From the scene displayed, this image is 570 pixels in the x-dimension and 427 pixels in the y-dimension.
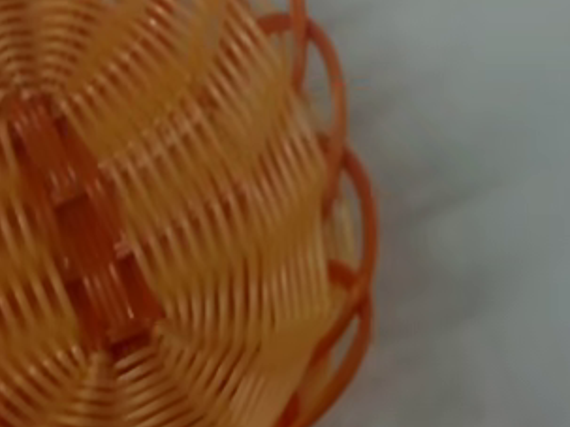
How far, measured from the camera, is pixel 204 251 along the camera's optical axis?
247 millimetres

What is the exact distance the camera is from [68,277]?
0.251 meters

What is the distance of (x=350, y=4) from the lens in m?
0.293

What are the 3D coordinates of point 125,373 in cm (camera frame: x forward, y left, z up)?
(23.6, 3.3, -3.3)

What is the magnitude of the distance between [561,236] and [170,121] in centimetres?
9.2

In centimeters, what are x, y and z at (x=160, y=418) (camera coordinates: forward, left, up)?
(22.6, 2.5, -4.1)

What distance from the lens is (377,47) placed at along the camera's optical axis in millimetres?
285

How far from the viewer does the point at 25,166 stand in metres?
0.269

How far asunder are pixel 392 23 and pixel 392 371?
0.094 m

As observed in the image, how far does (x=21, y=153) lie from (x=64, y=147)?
0.036 feet

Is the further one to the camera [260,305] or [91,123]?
[91,123]

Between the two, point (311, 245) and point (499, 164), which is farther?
point (499, 164)

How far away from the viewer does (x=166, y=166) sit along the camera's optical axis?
260 mm

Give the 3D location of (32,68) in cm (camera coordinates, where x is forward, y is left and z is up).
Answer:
(28.0, 6.1, 3.5)

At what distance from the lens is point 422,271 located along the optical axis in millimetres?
252

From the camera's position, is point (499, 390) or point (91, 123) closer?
point (499, 390)

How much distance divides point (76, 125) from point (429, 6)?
9.2cm

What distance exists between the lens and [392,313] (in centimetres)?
24.7

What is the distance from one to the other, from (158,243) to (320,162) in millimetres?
45

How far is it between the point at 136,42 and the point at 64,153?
0.032 metres

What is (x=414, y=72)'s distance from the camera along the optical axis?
0.280 metres
